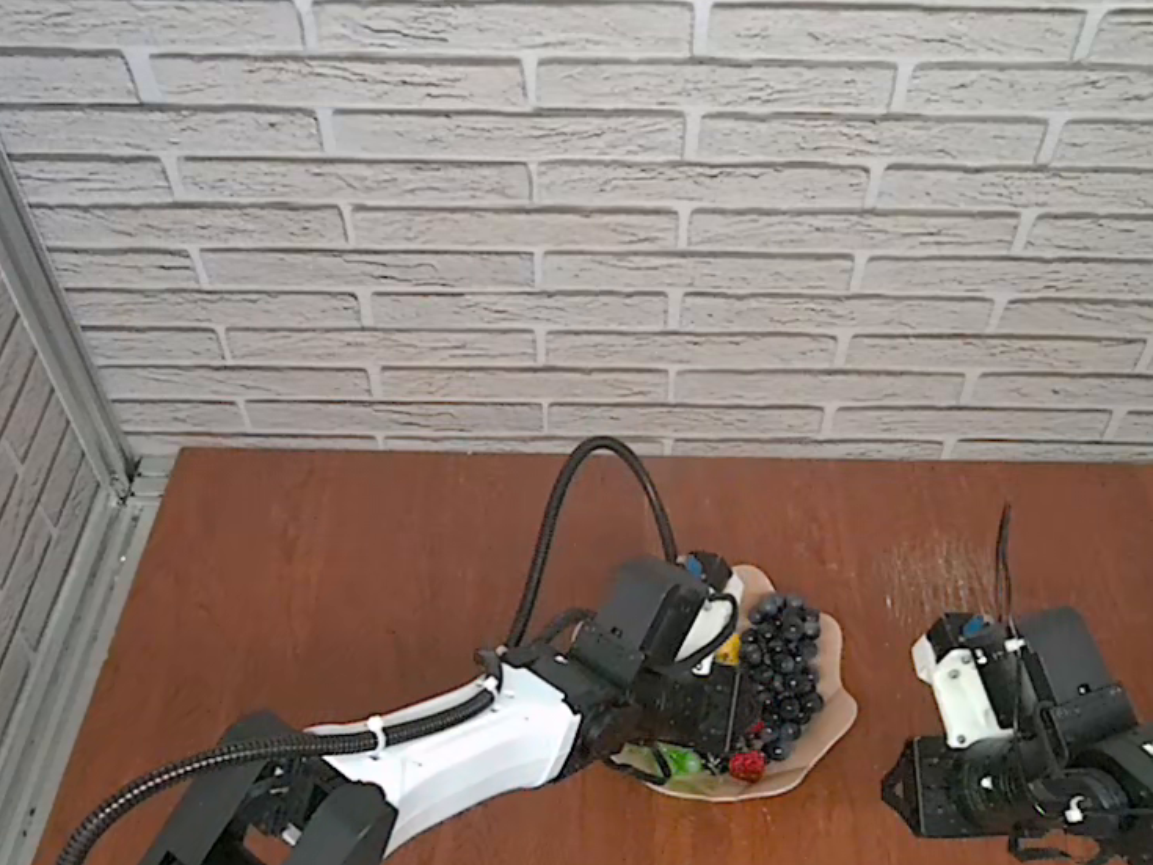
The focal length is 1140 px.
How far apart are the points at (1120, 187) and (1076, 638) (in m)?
0.597
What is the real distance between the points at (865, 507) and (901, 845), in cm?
40.9
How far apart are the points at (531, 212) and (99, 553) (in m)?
0.590
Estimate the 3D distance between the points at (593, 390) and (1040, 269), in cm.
46.0
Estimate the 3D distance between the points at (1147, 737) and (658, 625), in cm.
30.1
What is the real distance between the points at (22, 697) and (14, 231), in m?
0.433
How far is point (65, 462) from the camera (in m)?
1.183
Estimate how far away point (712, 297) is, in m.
1.127
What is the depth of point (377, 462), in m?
1.256
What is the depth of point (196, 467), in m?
1.249
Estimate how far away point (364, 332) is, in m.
1.151
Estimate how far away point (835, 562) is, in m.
1.172
